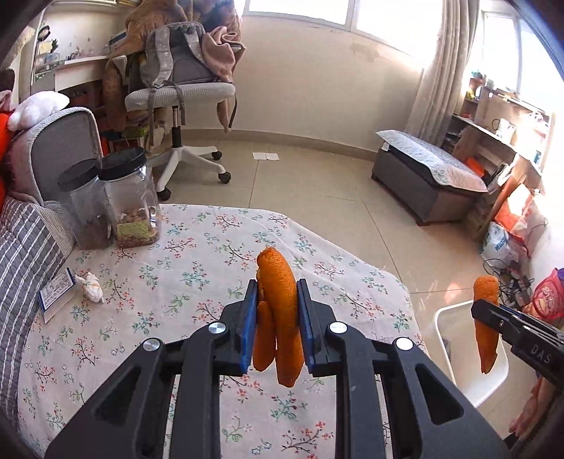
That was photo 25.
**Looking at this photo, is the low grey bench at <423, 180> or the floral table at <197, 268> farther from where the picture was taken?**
My answer is the low grey bench.

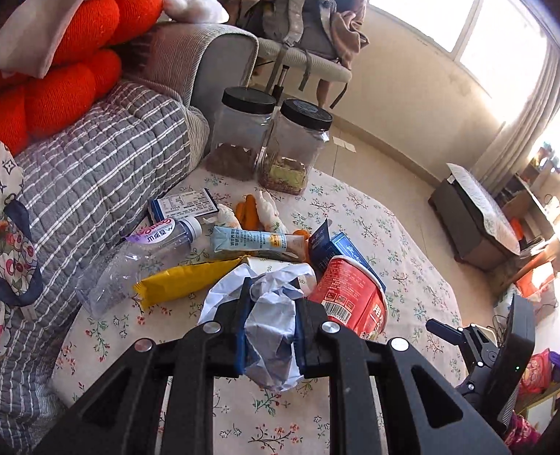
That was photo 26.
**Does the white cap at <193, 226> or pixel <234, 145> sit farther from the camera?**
I think pixel <234, 145>.

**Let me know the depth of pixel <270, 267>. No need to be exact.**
26 centimetres, roughly.

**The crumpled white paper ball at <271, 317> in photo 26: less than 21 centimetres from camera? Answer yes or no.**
Yes.

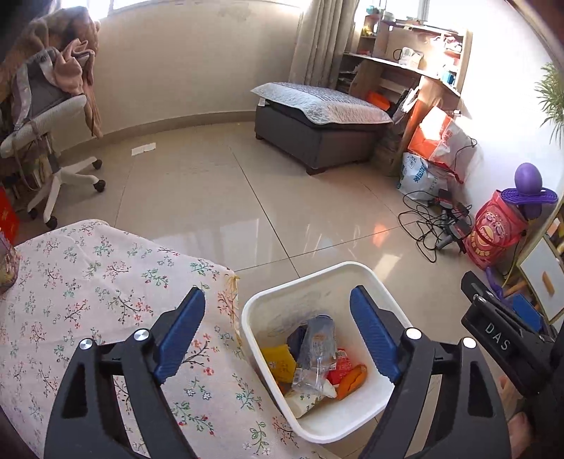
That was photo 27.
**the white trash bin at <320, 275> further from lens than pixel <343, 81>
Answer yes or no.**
No.

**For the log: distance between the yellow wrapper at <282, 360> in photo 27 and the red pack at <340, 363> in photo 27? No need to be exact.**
Around 13 centimetres, point to point.

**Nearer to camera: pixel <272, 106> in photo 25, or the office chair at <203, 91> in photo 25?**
The office chair at <203, 91> in photo 25 sits closer.

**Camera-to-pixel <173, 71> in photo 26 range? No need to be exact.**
It's about 27 centimetres away.

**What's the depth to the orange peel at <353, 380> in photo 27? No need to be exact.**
Approximately 33 centimetres.

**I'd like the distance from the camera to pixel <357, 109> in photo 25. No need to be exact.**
143 centimetres, roughly.

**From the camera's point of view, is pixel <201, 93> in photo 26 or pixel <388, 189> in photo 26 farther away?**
Pixel <388, 189> in photo 26 is the farther one.

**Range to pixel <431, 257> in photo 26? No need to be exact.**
Roughly 95 centimetres from the viewpoint.

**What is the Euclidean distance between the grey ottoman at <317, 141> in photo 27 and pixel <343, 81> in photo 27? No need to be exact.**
It comes to 90 centimetres.

